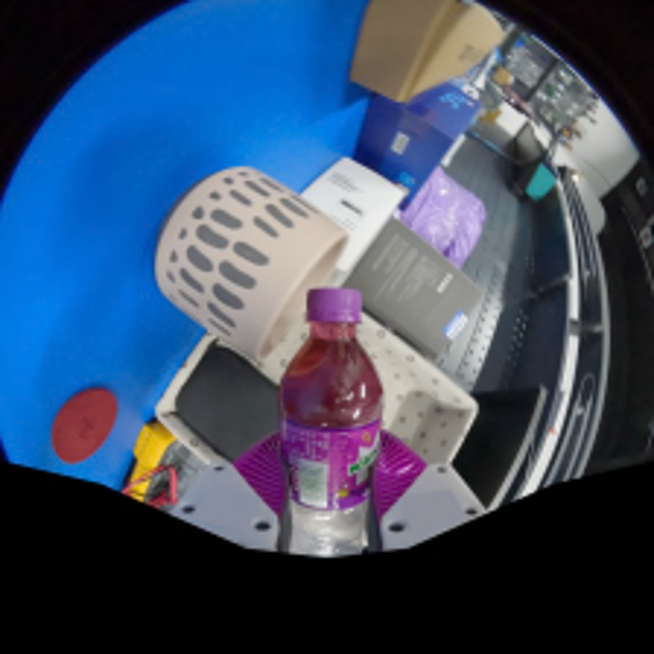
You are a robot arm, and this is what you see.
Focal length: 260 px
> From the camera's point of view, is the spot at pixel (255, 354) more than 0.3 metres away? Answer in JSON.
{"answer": false}
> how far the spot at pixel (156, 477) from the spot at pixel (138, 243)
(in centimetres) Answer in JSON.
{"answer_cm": 29.2}
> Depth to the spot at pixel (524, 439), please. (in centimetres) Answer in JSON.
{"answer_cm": 25.5}
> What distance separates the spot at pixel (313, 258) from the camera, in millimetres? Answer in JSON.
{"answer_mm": 107}
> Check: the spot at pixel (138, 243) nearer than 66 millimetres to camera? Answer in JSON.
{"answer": false}
